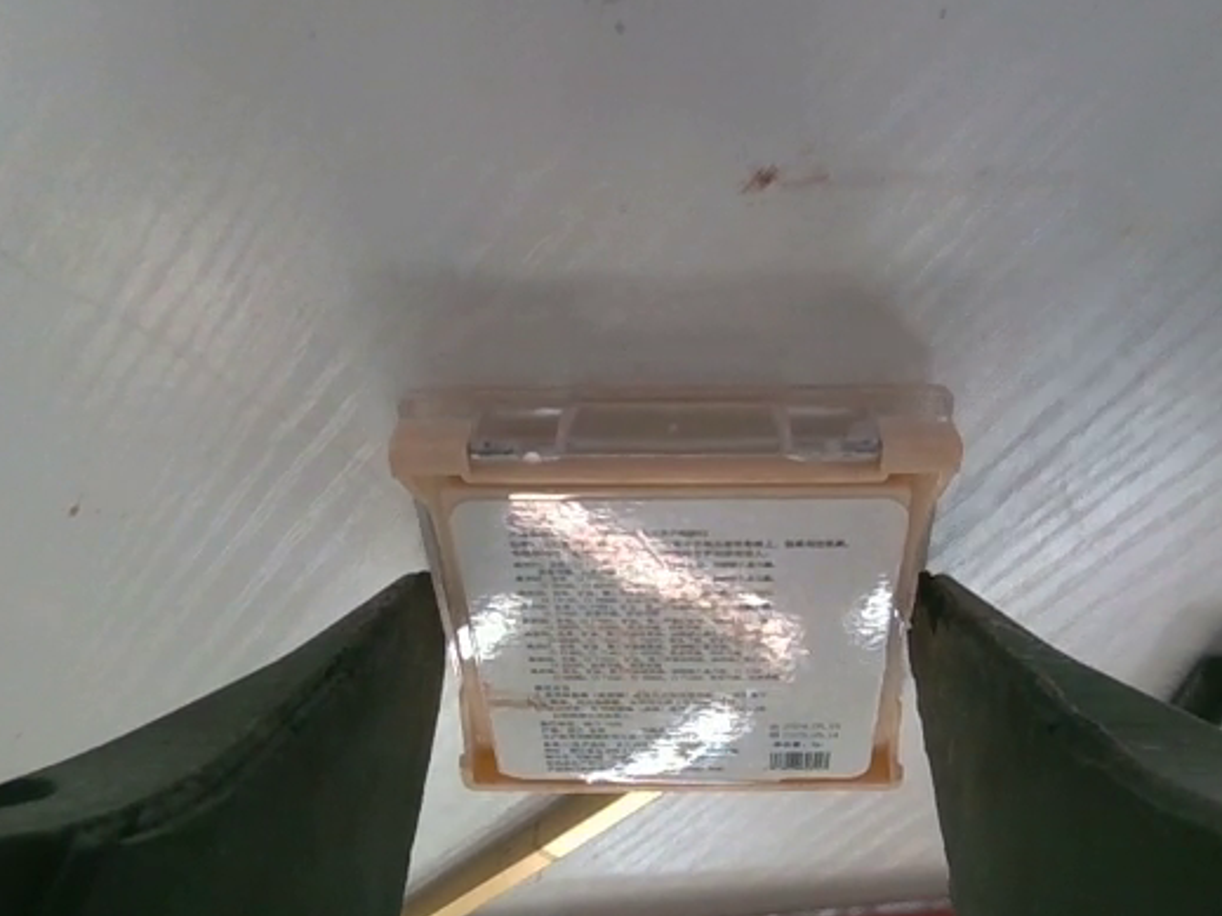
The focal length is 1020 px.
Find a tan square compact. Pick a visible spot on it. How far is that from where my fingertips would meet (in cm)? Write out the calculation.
Where the fingertips would meet: pixel (677, 595), depth ≈ 14.9 cm
Tan square compact: pixel (676, 472), depth ≈ 12.3 cm
Ahead = object depth - fingertip depth = 12.3 - 14.9 = -2.6 cm
Right of the fingertips ≈ 0.0 cm
Down from the fingertips ≈ -1.8 cm
Straight-line distance = sqrt(ahead^2 + right^2 + down^2) = sqrt((-2.6)^2 + 0.0^2 + (-1.8)^2) = 3.2 cm
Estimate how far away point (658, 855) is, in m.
0.195
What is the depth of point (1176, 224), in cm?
11.5
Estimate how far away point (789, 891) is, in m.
0.202
